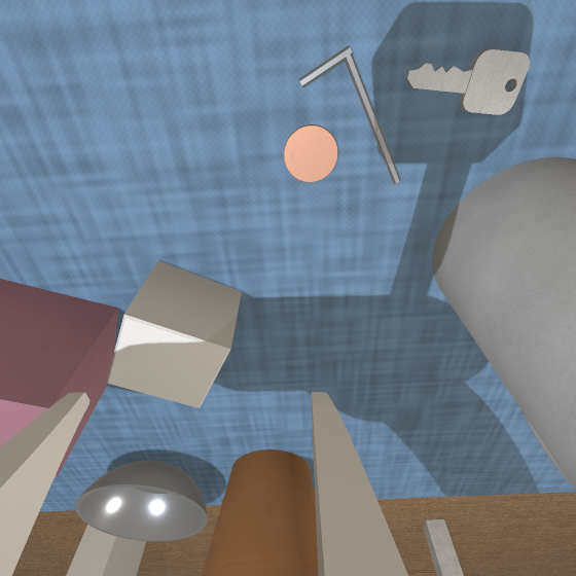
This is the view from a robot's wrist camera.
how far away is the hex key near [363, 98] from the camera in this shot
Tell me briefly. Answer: Depth: 121 mm.
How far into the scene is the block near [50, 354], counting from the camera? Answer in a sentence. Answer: It's roughly 144 mm from the lens.
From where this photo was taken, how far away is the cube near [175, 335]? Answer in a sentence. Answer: The cube near [175, 335] sits about 132 mm away.
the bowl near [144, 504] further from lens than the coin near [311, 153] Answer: Yes
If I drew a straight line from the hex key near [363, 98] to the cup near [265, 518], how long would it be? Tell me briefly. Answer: Roughly 235 mm in a straight line.
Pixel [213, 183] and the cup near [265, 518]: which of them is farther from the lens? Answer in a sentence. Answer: I think the cup near [265, 518].
